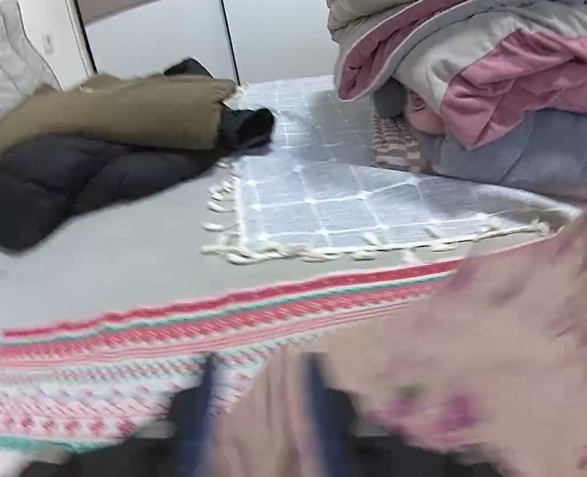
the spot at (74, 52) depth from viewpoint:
114.5 centimeters
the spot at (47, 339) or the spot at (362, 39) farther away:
the spot at (362, 39)
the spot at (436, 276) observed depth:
27.6 centimeters
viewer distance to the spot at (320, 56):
150.0 centimeters
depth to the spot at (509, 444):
14.0 centimeters
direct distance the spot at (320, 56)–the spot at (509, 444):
167.6 centimeters
